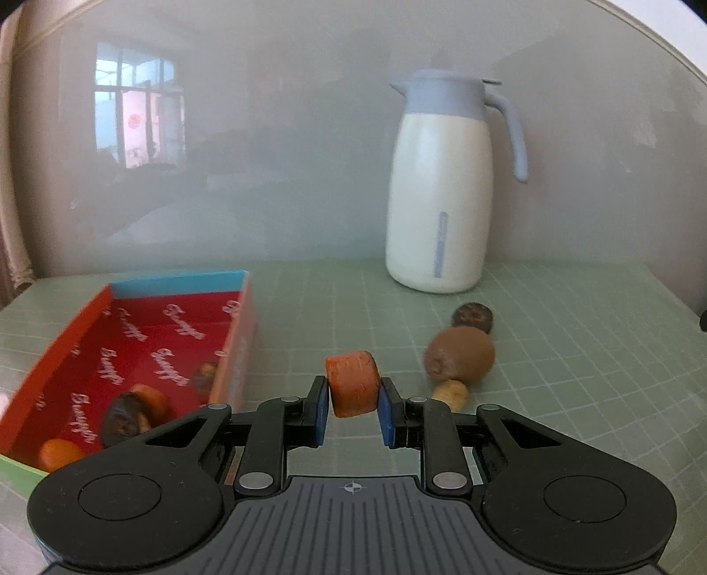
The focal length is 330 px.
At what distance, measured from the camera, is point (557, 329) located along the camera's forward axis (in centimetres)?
31.9

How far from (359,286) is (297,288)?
77mm

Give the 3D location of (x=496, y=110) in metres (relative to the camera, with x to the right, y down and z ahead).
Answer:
(0.213, -0.288, 0.389)

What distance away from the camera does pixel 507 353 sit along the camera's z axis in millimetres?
288

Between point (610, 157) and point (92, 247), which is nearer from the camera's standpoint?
point (610, 157)

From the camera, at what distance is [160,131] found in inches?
15.32

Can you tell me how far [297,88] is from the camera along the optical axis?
0.377 metres

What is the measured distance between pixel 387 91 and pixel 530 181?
0.258 metres

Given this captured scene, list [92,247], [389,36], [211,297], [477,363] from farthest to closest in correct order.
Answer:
[92,247], [389,36], [211,297], [477,363]

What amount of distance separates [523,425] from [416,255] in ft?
1.009

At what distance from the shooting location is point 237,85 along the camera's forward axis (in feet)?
1.209

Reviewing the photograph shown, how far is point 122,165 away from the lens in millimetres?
406

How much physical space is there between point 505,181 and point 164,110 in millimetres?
534

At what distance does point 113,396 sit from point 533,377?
0.369 m

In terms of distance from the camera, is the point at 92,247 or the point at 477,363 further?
the point at 92,247

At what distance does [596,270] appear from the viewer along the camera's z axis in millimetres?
468

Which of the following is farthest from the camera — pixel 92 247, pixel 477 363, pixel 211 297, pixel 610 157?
pixel 92 247

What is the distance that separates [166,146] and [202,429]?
19.31 inches

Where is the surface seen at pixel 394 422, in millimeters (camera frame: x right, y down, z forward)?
(13, 36, 98)

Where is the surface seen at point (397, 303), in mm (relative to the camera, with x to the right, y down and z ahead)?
(52, -3, 372)

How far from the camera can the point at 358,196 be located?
1.486 feet

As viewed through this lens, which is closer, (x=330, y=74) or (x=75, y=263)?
(x=330, y=74)

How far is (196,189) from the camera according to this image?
1.435 ft
